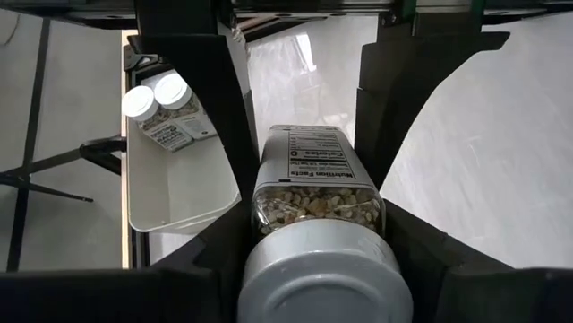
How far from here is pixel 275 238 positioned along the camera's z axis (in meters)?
0.071

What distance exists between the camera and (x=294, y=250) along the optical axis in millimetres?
64

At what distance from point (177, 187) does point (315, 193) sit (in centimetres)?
38.3

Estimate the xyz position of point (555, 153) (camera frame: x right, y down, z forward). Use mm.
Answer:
(317, -12, 340)

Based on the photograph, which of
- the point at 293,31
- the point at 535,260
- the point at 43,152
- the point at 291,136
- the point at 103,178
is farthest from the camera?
the point at 43,152

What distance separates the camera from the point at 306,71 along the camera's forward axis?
45.4 cm

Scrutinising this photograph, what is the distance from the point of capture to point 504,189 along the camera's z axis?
33.8 cm

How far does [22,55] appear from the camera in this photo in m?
2.046

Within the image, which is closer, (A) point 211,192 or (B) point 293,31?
(A) point 211,192

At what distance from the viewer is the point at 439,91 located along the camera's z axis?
397 millimetres

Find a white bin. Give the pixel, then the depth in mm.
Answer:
[179,194], 423 mm

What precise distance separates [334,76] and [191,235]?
31.1cm

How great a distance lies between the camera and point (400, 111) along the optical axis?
3.92 inches

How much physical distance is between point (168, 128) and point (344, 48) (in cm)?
29.1

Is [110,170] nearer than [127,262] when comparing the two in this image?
No

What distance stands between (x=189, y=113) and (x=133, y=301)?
36.6 centimetres

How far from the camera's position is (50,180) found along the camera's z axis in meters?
1.587

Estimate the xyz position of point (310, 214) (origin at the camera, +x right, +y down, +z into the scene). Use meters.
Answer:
(0.006, 0.014, 0.081)
